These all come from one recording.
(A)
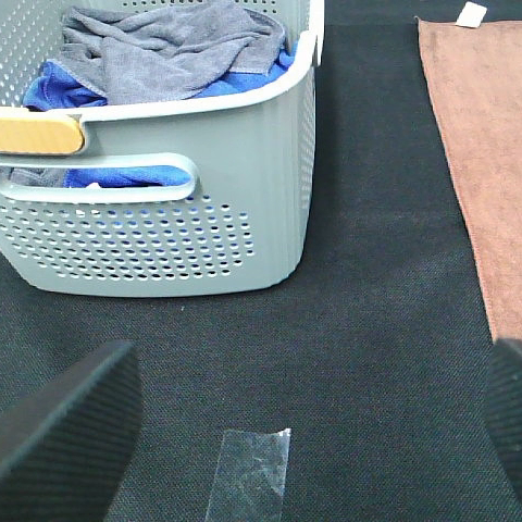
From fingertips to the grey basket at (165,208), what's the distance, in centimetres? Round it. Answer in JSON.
{"value_cm": 24}
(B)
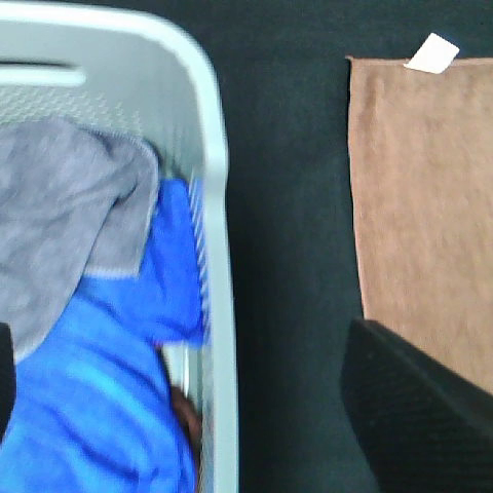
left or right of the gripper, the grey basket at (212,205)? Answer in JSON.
{"value": "right"}
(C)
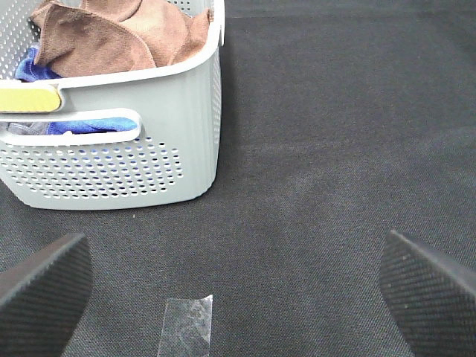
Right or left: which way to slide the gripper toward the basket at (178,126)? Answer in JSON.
{"value": "left"}
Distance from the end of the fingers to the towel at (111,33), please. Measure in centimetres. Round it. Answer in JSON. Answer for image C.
{"value_cm": 41}
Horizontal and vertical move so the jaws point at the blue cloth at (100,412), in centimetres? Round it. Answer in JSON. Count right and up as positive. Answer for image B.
{"right_cm": -5, "up_cm": -16}
